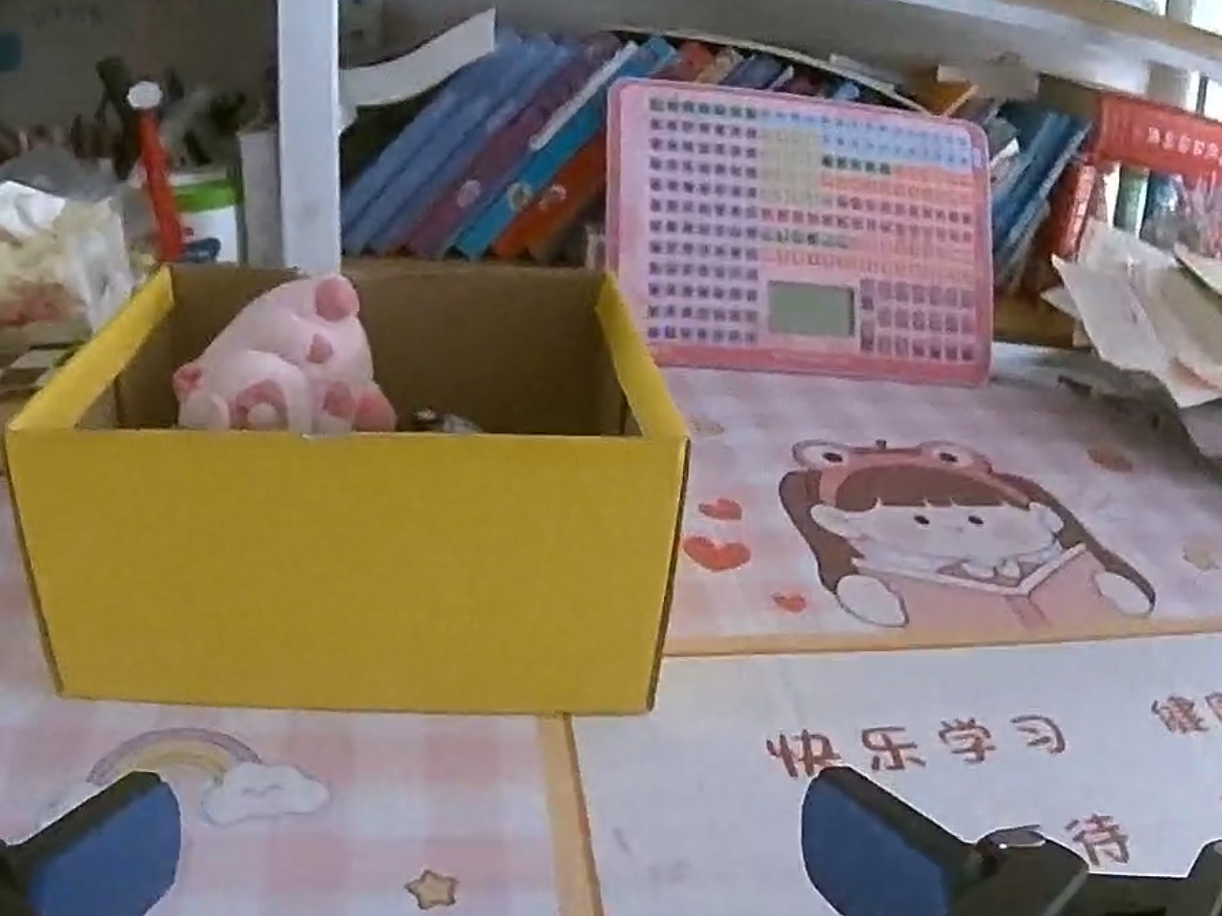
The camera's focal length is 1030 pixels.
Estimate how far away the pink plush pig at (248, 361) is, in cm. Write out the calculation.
Actual span ≈ 8.8 cm
Endpoints: (182, 366), (370, 352)
Apparent span = √((370 − 182)² + (366 − 352)²) = 189 px
Distance from the camera = focal length × actual span ÷ apparent span = 1030 × 8.8 ÷ 189 = 48.0 cm
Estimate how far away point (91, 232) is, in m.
0.59
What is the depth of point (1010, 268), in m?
0.81
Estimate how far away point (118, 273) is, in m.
0.62
